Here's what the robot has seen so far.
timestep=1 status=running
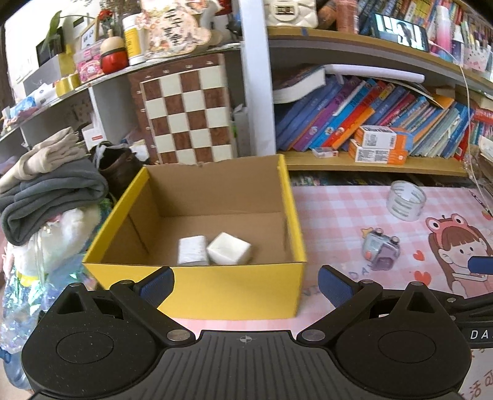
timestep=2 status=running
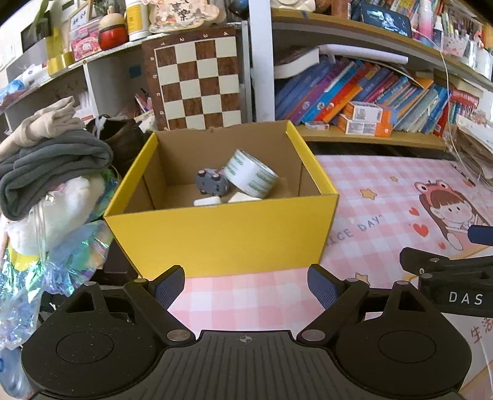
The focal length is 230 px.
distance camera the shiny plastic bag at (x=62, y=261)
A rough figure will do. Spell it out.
twenty-two centimetres
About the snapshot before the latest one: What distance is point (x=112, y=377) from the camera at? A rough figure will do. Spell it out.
four centimetres
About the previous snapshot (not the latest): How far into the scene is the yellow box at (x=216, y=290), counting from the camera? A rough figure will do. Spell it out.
twenty-two centimetres
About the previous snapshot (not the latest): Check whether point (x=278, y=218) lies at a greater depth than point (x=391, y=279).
yep
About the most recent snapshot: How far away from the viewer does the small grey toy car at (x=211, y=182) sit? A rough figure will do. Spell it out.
thirty-eight centimetres
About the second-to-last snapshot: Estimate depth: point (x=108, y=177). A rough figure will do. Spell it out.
thirty-seven centimetres
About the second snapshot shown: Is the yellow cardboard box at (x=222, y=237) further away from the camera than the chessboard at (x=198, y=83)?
nope
